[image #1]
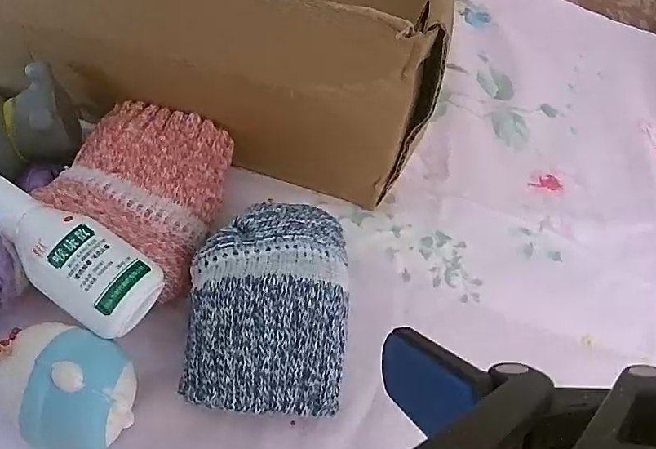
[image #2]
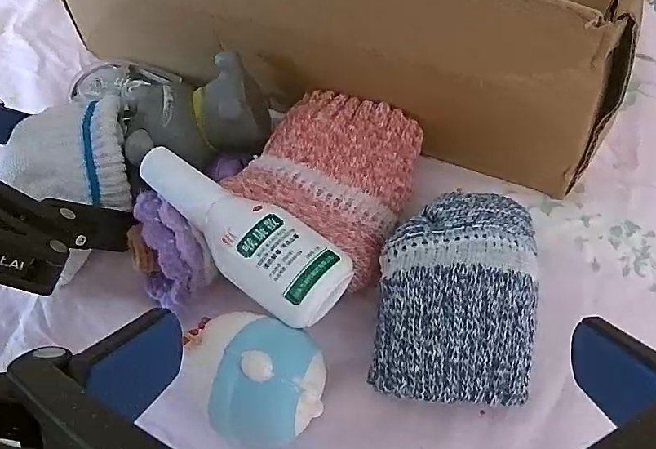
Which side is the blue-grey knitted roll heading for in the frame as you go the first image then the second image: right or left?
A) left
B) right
B) right
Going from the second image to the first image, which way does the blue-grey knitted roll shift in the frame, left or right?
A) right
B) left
B) left
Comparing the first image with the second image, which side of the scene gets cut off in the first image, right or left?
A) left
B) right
A) left
